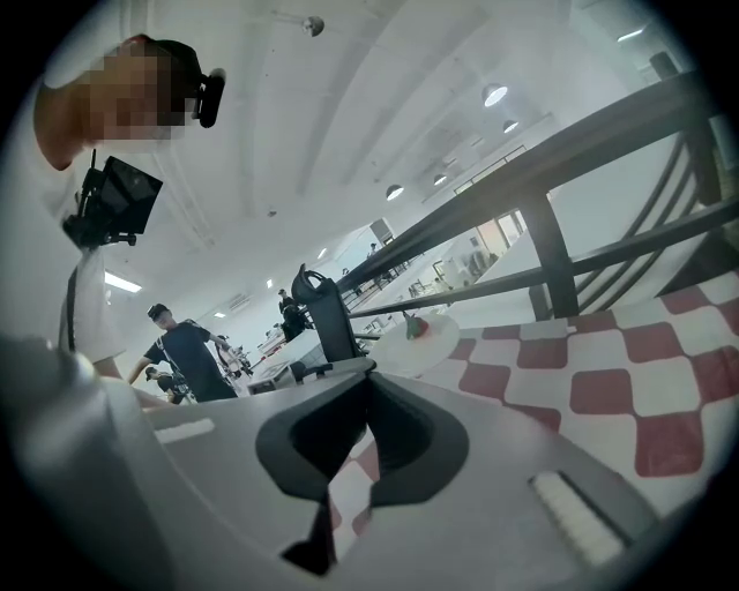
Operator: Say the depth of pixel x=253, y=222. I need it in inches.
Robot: 143.8 inches.
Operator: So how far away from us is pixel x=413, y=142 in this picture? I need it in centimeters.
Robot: 403.3 centimeters.
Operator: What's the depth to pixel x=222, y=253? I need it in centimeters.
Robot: 363.5 centimeters.
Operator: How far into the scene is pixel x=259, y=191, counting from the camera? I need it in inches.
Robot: 122.5 inches.
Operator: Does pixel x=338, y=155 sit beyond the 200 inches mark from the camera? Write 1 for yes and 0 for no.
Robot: 0
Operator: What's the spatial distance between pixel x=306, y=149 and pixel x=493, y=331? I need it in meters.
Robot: 4.281 meters.
